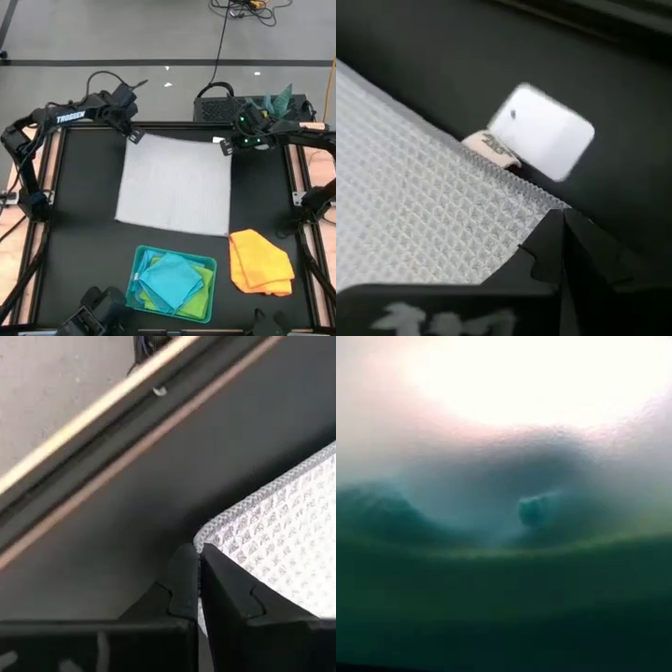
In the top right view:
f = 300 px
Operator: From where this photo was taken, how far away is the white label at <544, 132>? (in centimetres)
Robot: The white label at <544, 132> sits about 16.7 centimetres away.
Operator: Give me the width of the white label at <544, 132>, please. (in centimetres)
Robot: Just about 3.8 centimetres.
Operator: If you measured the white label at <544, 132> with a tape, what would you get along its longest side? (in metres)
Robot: Around 0.054 metres long.
